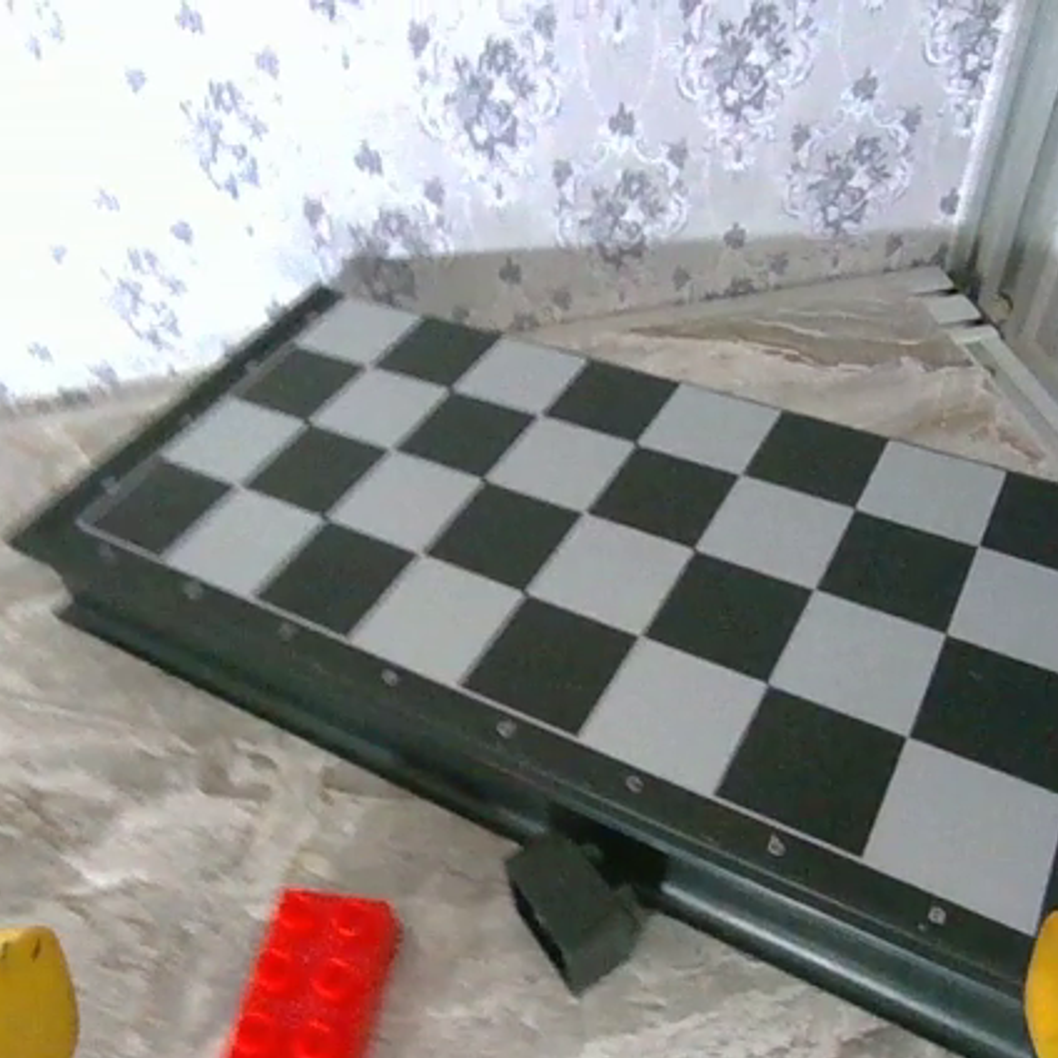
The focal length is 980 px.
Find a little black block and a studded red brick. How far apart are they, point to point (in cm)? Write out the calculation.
Little black block: at (572, 907), depth ≈ 24.9 cm
Studded red brick: at (303, 1024), depth ≈ 24.1 cm
Offset across the image ≈ 7.2 cm
Depth offset = 24.9 - 24.1 = 0.8 cm
Straight-line distance = √(offset across the image² + depth offset²) = √(7.2² + 0.8²) = 7.2 cm
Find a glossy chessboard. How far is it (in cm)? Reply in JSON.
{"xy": [637, 625], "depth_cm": 29.3}
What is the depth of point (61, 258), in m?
0.437
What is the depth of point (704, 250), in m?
0.495
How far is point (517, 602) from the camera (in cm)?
30.3
